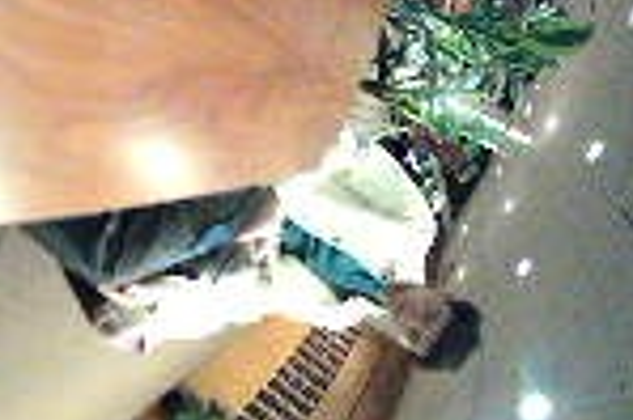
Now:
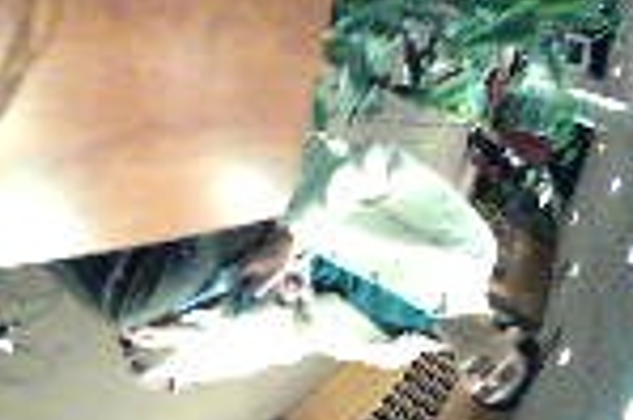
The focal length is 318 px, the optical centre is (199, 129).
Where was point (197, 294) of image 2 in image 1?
[185, 252]
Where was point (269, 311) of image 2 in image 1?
[239, 272]
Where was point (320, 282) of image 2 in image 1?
[285, 244]
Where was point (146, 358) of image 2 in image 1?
[119, 317]
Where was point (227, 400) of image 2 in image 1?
[139, 364]
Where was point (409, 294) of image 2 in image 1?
[366, 260]
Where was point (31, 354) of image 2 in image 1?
out of view
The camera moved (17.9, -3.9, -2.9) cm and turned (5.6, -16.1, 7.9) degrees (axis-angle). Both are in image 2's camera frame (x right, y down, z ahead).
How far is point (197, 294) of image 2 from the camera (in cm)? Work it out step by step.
Match in image 1: (185, 252)
Lens distortion: too large to triangulate
Depth by eye ≈ 58.7 cm
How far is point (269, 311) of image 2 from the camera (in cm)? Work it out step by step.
Match in image 1: (239, 272)
Lens distortion: too large to triangulate
Depth by eye ≈ 62.5 cm
